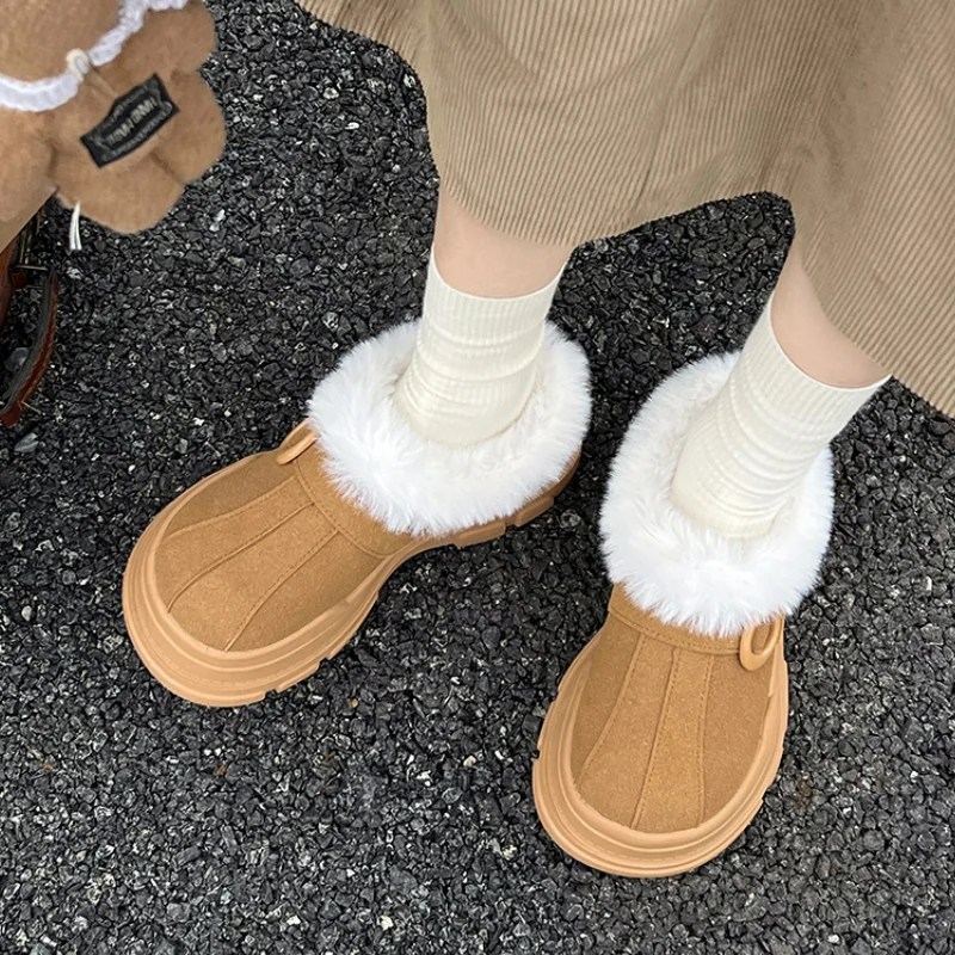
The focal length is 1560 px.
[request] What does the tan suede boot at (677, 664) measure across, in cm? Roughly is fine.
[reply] In reality, the tan suede boot at (677, 664) is 10 cm wide.
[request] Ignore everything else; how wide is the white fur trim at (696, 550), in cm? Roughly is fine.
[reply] The white fur trim at (696, 550) is roughly 12 cm across.
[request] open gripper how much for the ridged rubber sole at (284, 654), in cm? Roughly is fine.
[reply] The true width of the ridged rubber sole at (284, 654) is 12 cm.
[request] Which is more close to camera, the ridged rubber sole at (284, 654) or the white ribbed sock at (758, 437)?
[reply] Of the ridged rubber sole at (284, 654) and the white ribbed sock at (758, 437), nearest the camera position is the white ribbed sock.
